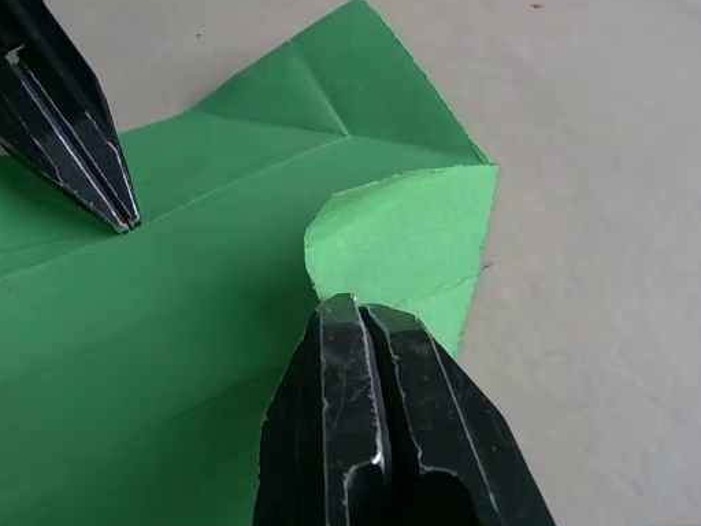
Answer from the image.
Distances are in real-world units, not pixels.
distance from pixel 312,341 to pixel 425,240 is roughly 2.3 inches
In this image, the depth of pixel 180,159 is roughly 6.3 inches.
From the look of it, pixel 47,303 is 5.1 inches from the camera.
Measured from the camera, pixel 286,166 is 6.1 inches away.
